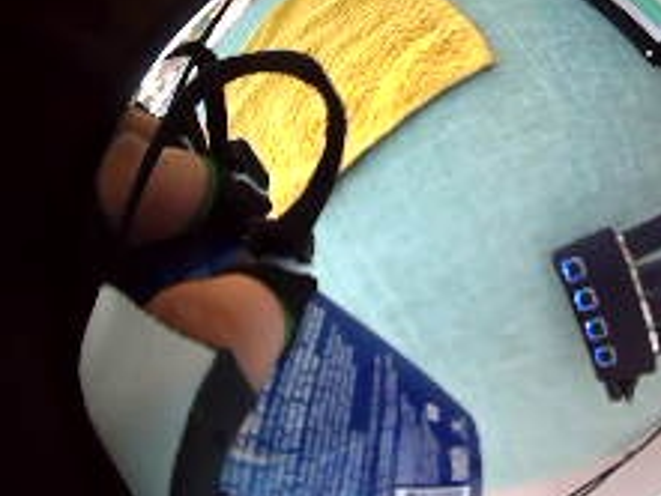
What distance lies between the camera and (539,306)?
0.103 metres

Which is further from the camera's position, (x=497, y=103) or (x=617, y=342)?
(x=497, y=103)

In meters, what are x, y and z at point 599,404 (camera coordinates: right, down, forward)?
(0.191, 0.124, 0.074)

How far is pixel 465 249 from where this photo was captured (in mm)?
129

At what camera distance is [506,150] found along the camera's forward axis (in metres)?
0.105

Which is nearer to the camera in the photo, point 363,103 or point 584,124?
point 584,124

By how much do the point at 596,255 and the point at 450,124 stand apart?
0.366 feet

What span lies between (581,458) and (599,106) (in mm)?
325

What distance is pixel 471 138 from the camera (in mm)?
117

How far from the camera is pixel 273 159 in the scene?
0.719ft

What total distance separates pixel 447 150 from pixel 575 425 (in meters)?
0.245

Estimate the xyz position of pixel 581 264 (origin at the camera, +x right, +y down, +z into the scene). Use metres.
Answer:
(0.116, 0.003, 0.072)

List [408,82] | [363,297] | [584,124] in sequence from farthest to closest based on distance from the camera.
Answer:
1. [363,297]
2. [408,82]
3. [584,124]

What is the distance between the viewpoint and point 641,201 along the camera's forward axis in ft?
0.175

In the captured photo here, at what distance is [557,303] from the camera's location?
95 millimetres

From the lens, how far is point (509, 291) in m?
0.114

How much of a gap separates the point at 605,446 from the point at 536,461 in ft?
0.263

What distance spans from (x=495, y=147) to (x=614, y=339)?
130 millimetres

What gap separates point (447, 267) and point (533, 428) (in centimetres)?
16.5

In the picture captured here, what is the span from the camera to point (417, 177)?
141 mm

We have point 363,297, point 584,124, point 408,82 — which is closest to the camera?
point 584,124

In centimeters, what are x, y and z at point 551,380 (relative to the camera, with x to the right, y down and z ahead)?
(14.3, 9.4, 10.0)
